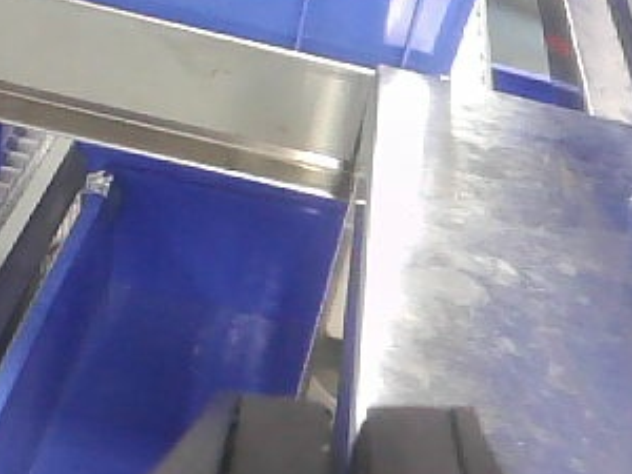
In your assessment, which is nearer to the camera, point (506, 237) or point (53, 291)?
point (506, 237)

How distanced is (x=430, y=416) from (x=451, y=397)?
23.5 centimetres

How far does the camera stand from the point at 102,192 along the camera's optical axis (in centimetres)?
105.8

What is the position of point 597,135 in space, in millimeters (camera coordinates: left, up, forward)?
(-154, 55, 570)

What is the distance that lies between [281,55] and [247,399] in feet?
1.616

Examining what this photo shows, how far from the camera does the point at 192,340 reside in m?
1.123

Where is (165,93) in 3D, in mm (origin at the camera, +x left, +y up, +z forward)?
(89, 85, 617)

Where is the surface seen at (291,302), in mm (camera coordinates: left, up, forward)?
(27, -72, 1156)

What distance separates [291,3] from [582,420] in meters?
0.331

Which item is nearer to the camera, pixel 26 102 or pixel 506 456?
pixel 506 456

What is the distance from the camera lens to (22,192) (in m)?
1.272

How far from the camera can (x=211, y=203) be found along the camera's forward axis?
3.628 feet

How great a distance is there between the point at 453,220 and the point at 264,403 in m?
0.341

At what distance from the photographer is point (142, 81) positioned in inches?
24.17

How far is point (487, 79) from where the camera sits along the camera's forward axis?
0.705 m

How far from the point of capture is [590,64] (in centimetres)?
67.7

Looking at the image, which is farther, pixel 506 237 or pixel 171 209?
pixel 171 209

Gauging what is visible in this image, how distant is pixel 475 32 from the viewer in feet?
2.498

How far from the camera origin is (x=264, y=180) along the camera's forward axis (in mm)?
641

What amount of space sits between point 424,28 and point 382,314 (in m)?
0.275

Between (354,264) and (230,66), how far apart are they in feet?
0.670

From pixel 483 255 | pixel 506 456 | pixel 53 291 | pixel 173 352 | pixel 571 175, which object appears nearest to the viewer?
pixel 506 456

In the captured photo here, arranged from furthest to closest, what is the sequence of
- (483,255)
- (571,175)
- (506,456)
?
(571,175) > (483,255) > (506,456)
